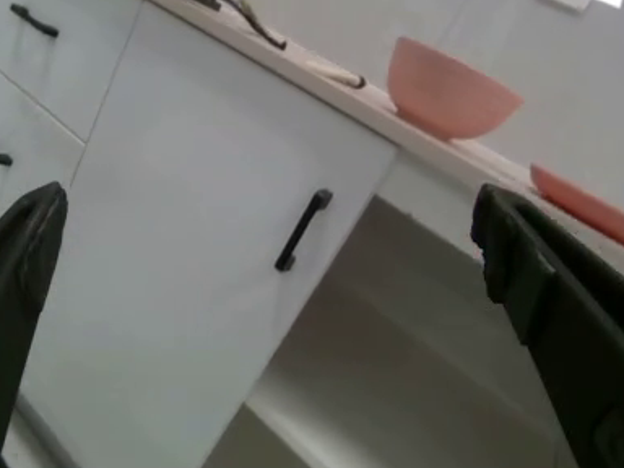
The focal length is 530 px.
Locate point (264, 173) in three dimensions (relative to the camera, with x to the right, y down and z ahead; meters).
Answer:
(-0.056, -0.068, 0.591)

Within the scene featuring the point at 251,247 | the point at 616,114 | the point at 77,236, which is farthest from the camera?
the point at 616,114

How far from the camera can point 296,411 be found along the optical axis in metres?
0.650

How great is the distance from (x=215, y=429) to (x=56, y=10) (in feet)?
2.095

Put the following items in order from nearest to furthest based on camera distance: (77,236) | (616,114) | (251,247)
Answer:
1. (251,247)
2. (77,236)
3. (616,114)

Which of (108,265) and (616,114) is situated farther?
(616,114)

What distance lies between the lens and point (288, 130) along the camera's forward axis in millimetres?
572

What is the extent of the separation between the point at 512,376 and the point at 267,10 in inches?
36.59

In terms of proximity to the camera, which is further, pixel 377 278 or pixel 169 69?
pixel 377 278

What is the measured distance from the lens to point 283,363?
0.728 metres

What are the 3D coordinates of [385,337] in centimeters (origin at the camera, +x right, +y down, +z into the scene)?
(11.7, 17.1, 90.9)

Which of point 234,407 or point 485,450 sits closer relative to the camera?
point 234,407

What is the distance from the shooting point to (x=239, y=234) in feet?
2.012

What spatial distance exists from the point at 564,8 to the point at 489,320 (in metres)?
0.567

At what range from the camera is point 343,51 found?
3.834 feet

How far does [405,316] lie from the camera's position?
39.30 inches

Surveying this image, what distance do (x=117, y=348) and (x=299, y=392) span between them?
26.2cm

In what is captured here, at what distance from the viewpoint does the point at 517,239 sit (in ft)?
0.368

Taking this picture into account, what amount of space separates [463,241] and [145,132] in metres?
0.411

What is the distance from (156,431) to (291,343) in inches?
8.69

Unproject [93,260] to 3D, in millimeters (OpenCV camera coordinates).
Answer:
(-317, 40, 732)

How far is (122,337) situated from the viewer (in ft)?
2.359

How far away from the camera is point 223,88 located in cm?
60.5
